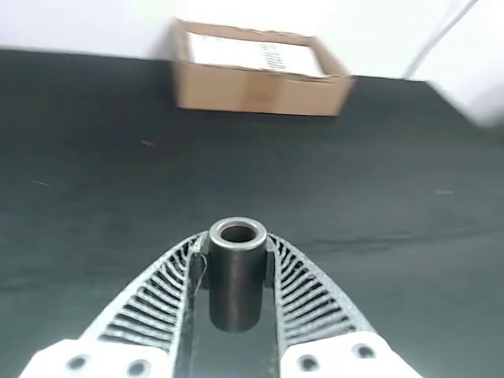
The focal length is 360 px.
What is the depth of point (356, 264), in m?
0.340
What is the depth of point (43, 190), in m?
0.332
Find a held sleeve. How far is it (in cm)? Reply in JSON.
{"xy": [237, 276], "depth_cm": 11.9}
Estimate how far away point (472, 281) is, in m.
0.352
